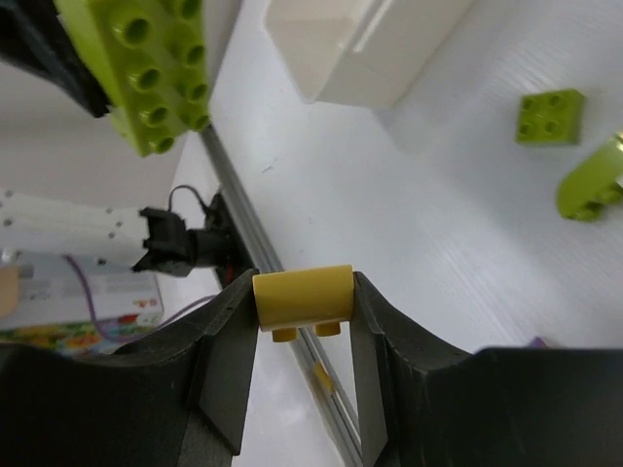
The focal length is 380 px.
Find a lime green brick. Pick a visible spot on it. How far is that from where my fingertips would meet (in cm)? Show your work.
Where the fingertips would meet: at (305, 279), depth: about 14.9 cm
Lime green brick: at (550, 116), depth: about 23.6 cm
Forward = object depth - fingertip depth = 23.6 - 14.9 = 8.7 cm
Right of the fingertips: about 15.0 cm
Down from the fingertips: about -9.1 cm
Distance = sqrt(forward^2 + right^2 + down^2) = sqrt(8.7^2 + 15.0^2 + (-9.1)^2) = 19.6 cm
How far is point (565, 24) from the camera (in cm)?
24.8
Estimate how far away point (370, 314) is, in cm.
9.8
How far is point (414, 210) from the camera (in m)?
0.34
